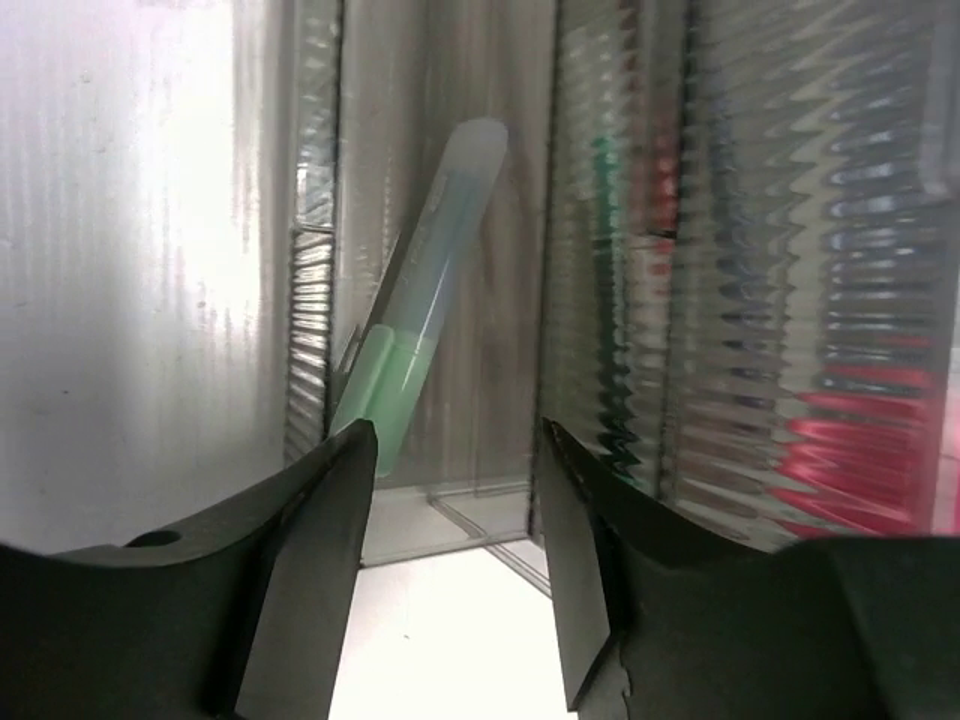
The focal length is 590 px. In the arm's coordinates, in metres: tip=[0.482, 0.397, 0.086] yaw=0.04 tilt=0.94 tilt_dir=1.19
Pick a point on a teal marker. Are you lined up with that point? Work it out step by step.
Teal marker: pixel (387, 375)
Where the gripper would land if lowered straight down: (386, 410)
Gap right in the picture ≈ 0.000 m
Gap up in the picture ≈ 0.012 m
Picture right, in the arm's axes = (cos(yaw), sin(yaw)) = (cos(0.04), sin(0.04)) = (0.999, 0.040)
Picture up, in the arm's axes = (-sin(yaw), cos(yaw)) = (-0.040, 0.999)
Move = gap right × picture right + gap up × picture up = 0.000 × (0.999, 0.040) + 0.012 × (-0.040, 0.999) = (0.000, 0.012) m
Goal = tip + move = (0.482, 0.397) + (0.000, 0.012) = (0.482, 0.409) m
Distance to move = √(0.000² + 0.012²) = 0.012 m
Lined up (within 0.02 m)? 0.012 < 0.02, so yes
